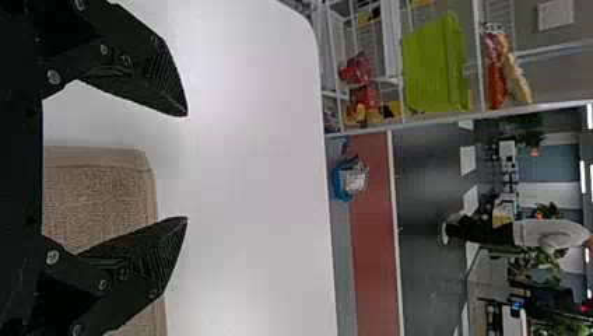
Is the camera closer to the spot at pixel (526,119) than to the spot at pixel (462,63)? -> No
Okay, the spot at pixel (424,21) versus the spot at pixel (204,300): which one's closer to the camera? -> The spot at pixel (204,300)
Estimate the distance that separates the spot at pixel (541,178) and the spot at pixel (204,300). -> 13047mm
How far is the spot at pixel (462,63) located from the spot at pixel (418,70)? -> 179mm
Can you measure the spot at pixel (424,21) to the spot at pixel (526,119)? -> 11532mm
